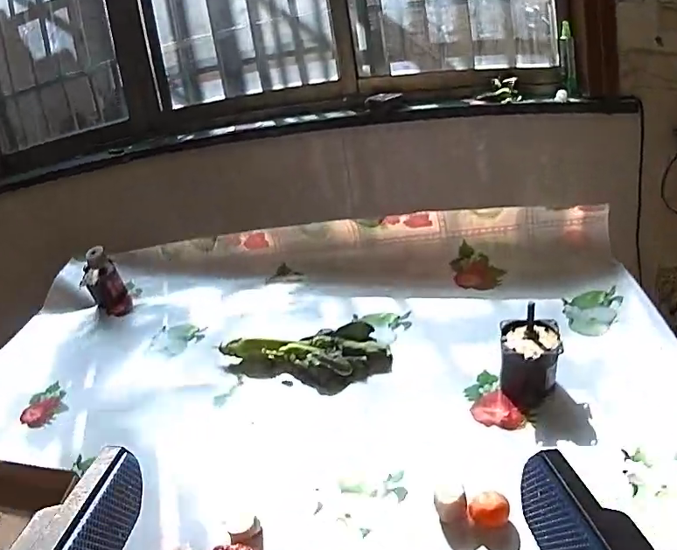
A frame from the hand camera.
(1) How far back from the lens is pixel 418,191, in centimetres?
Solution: 138.9 centimetres
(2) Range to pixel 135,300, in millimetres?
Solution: 814 millimetres
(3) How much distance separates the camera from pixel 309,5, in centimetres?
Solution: 135.3 centimetres
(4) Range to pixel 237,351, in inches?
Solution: 24.0 inches
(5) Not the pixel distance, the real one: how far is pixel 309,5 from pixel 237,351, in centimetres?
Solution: 111.8 centimetres
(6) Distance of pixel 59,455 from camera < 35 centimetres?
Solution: no
